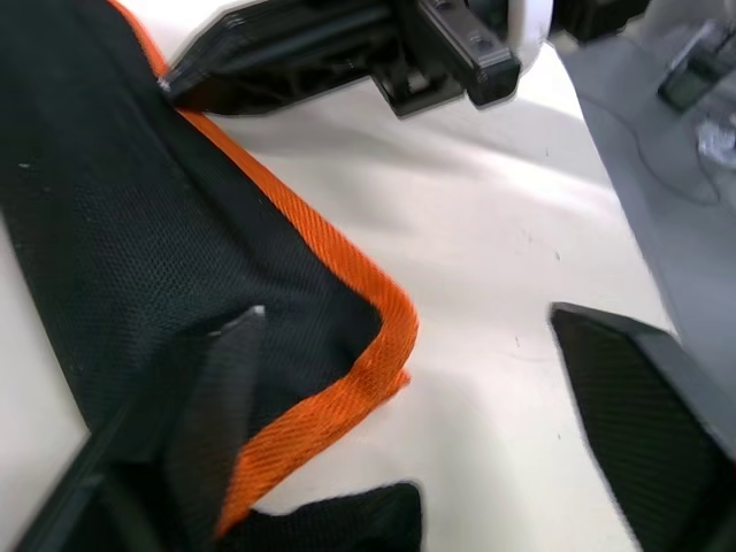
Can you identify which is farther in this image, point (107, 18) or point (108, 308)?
point (107, 18)

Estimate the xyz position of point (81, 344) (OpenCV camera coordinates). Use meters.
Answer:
(-0.062, 0.015, 0.097)

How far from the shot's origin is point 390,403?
0.398ft

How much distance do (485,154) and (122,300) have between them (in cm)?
17.4

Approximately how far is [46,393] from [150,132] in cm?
7.9

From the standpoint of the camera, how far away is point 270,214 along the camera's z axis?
135 millimetres

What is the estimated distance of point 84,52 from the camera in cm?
14.7

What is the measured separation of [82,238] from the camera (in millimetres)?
108

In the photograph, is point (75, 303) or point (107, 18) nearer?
point (75, 303)

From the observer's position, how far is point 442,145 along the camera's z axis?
21.0 centimetres

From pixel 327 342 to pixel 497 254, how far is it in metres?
0.09

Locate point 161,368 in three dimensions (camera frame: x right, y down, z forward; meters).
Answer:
(-0.031, 0.014, 0.068)

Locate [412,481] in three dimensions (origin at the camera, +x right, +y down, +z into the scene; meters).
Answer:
(0.011, 0.050, 0.110)

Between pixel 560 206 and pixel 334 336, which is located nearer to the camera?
pixel 334 336

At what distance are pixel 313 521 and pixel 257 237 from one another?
73 mm

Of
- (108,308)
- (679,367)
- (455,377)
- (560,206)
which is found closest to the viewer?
(679,367)

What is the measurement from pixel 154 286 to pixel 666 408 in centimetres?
10.2

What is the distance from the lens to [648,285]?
196mm

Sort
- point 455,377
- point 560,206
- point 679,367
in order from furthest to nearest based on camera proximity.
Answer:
point 560,206, point 455,377, point 679,367

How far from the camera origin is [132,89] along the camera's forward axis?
5.74 inches

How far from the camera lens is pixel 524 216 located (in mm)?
198

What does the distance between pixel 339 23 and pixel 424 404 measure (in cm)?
11.4

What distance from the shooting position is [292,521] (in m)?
0.09
